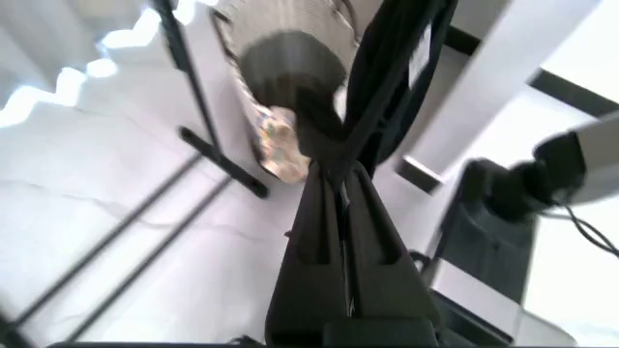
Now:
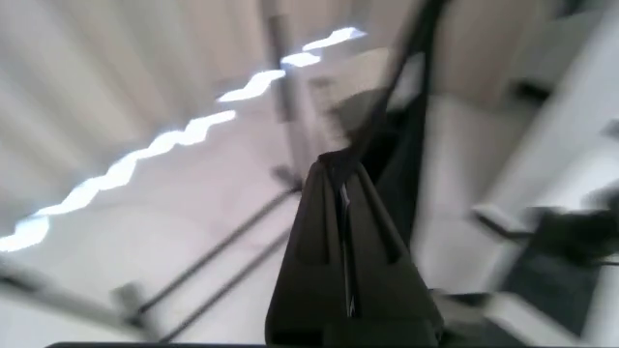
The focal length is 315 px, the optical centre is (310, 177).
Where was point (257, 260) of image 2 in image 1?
[168, 239]
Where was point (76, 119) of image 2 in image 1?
out of view
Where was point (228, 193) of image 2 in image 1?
[124, 162]
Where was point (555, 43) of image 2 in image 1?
out of view
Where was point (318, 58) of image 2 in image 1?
out of view
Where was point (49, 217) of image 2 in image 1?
out of view
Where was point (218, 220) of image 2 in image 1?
[113, 197]
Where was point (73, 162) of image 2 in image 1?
out of view
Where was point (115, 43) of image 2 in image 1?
out of view
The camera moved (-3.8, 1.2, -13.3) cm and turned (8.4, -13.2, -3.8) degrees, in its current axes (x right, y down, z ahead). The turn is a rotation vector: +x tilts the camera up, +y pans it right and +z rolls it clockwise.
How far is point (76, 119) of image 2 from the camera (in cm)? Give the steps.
In image 1: out of view, so can't triangulate
Depth by eye ≈ 111.0 cm
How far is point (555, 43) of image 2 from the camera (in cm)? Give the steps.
In image 1: out of view, so can't triangulate
Depth by eye ≈ 130.7 cm
